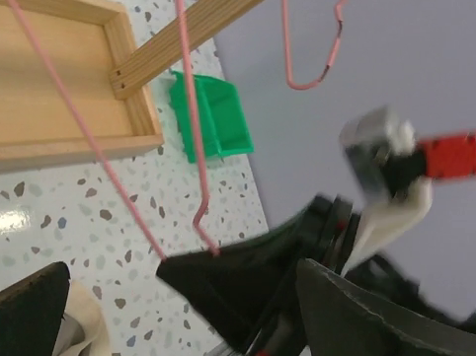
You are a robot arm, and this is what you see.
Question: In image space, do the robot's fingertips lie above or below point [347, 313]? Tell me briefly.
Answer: The robot's fingertips appear above point [347, 313] in the picture.

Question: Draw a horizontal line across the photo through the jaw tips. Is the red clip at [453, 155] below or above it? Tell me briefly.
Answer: The red clip at [453, 155] appears above the jaw tips in the photo.

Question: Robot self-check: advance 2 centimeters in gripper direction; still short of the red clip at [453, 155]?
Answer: Yes

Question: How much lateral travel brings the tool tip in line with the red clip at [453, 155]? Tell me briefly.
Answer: About 10.6 centimeters to the right, I think.

